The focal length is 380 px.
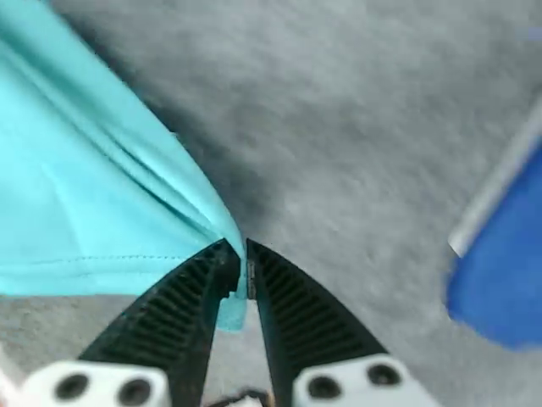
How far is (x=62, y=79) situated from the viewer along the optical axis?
5.39 inches

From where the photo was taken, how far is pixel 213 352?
0.808ft

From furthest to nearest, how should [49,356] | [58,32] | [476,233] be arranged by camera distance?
[49,356] → [476,233] → [58,32]

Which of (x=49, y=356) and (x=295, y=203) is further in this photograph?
(x=49, y=356)

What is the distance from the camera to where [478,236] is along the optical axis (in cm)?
16.6

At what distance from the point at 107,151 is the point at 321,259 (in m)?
0.115

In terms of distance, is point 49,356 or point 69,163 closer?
point 69,163

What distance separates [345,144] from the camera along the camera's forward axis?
0.164 meters

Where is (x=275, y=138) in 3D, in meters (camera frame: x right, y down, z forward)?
(0.004, -0.025, 0.164)

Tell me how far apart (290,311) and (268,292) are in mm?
11

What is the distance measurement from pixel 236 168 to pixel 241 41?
2.10 inches

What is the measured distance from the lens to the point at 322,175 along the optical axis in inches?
6.77

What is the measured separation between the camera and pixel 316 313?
0.098m

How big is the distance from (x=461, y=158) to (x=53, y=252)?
187 millimetres

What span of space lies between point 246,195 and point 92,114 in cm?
7.3

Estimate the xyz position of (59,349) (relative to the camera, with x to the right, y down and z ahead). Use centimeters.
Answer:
(-13.3, 9.7, 24.8)

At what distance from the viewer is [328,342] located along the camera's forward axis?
0.089m

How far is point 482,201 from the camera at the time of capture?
174mm

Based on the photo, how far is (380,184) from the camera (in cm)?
17.3

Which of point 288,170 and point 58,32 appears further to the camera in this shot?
point 288,170

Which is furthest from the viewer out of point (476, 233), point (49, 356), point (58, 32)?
point (49, 356)

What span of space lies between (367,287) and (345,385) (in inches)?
5.53

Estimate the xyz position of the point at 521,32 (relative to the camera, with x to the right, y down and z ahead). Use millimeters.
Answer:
(91, -59, 137)
